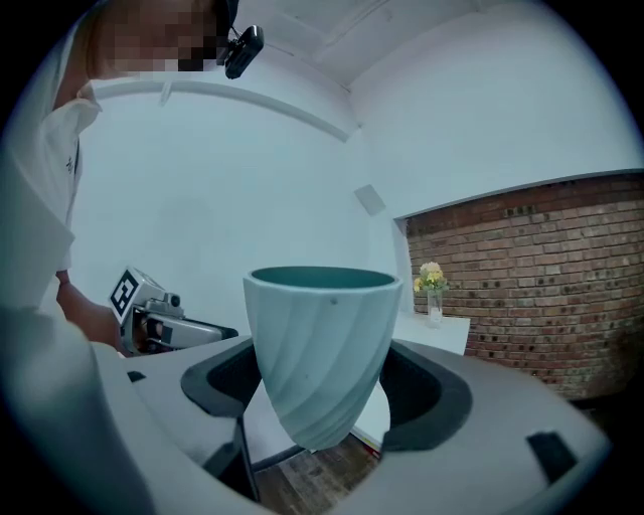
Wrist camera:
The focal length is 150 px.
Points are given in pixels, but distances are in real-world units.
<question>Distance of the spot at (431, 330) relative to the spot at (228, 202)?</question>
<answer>108.5cm</answer>
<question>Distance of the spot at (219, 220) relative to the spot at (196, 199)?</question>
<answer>13.2cm</answer>
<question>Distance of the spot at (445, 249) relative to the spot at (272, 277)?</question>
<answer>112.6cm</answer>
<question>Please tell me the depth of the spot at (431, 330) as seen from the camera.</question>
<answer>60.1cm</answer>
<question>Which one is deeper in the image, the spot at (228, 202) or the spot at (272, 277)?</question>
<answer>the spot at (228, 202)</answer>
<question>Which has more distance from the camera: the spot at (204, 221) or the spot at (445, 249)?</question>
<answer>the spot at (445, 249)</answer>
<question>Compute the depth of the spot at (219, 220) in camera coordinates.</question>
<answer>53.2cm</answer>
